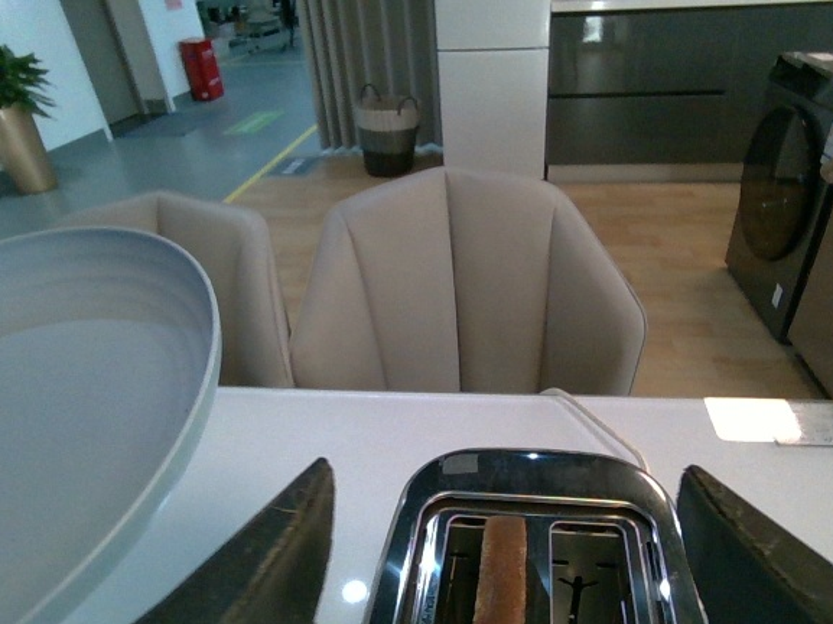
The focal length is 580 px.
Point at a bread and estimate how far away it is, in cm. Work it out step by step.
Position in the image: (503, 605)
Edge pixels: (476, 603), (525, 607)
Apparent size = sqrt((525 - 476)^2 + (607 - 603)^2) = 49 px
Physical size: about 1.8 cm
Depth = focal length * physical size / apparent size = 580 * 1.8 / 49 = 21.3 cm
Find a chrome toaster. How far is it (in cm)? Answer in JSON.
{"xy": [536, 483], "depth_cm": 30.9}
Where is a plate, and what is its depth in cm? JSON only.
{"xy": [87, 418], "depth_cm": 20.9}
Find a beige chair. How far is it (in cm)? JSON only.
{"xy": [462, 275], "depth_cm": 85.7}
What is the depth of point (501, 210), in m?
0.828
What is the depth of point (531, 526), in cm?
28.8
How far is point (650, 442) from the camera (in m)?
0.615
